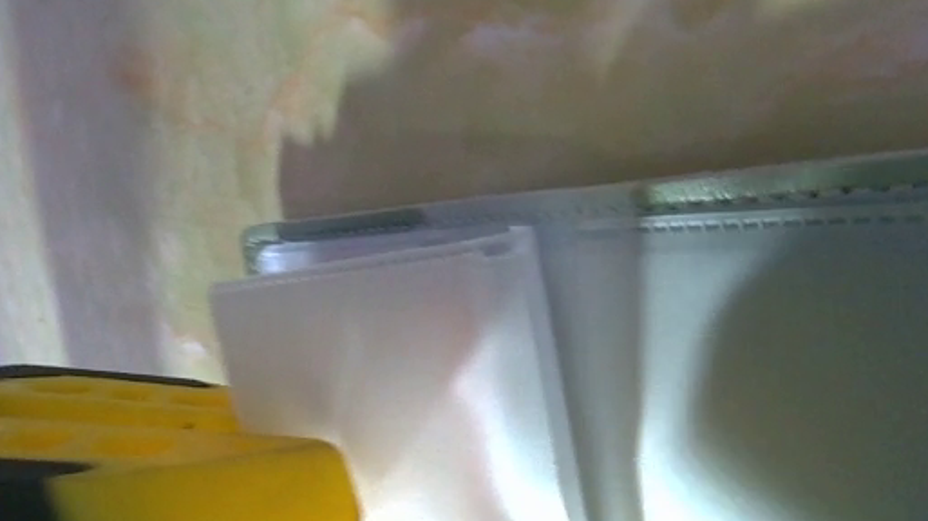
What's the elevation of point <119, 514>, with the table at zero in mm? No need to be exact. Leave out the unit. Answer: 60
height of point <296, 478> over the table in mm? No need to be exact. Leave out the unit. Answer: 36
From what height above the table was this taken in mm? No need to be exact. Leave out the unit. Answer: 78
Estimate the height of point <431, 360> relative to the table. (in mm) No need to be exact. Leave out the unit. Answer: 16
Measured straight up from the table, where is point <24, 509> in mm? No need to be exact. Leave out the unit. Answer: 68
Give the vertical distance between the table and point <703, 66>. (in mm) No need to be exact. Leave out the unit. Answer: 0
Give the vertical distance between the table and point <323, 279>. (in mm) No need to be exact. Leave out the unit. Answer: 24
